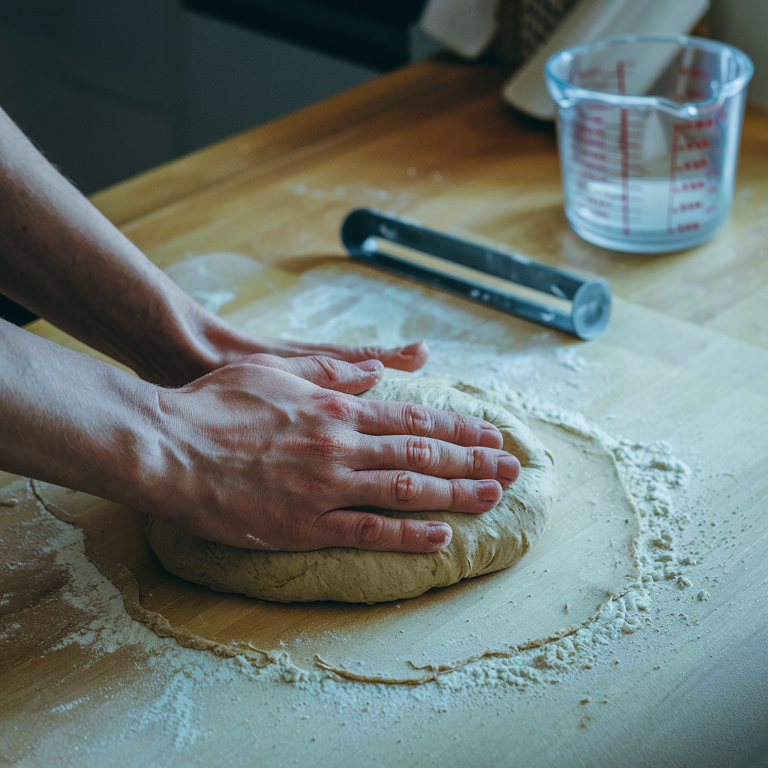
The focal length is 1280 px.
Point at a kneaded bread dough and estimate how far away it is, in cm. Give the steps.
Location: (386, 568)
Edges: (171, 571), (555, 478)
Apparent size = √((555 − 171)² + (571 − 478)²) = 395 px
True size ≈ 19.4 cm
Depth = focal length × true size ÷ apparent size = 1280 × 19.4 ÷ 395 = 62.9 cm
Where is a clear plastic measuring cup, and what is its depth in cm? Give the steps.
Location: (649, 137)
Edges: (640, 251), (655, 34)
Apparent size = √((655 − 640)² + (251 − 34)²) = 218 px
True size ≈ 14.8 cm
Depth = focal length × true size ÷ apparent size = 1280 × 14.8 ÷ 218 = 86.9 cm
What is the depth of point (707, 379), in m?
0.75
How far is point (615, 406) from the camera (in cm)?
73.6
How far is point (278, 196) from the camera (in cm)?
98.1
